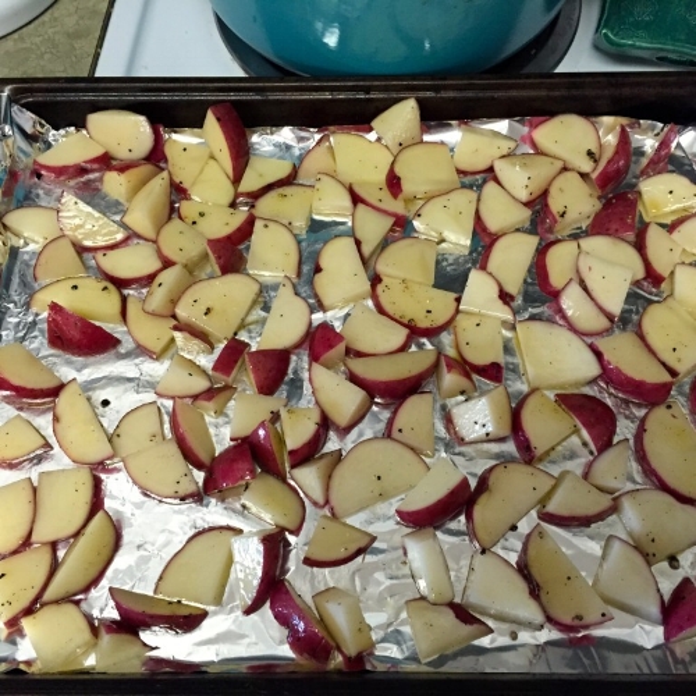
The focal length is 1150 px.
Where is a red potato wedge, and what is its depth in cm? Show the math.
Position in the image: (560, 585)
Edges: (526, 536), (589, 627)
Span in the image = sqrt((589 - 526)^2 + (627 - 536)^2) = 111 px
Actual span: about 5.0 cm
Distance from the camera = focal length * actual span / span in the image = 1150 * 5.0 / 111 = 51.8 cm
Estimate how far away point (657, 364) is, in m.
0.58
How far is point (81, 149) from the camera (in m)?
0.65
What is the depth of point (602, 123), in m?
0.65
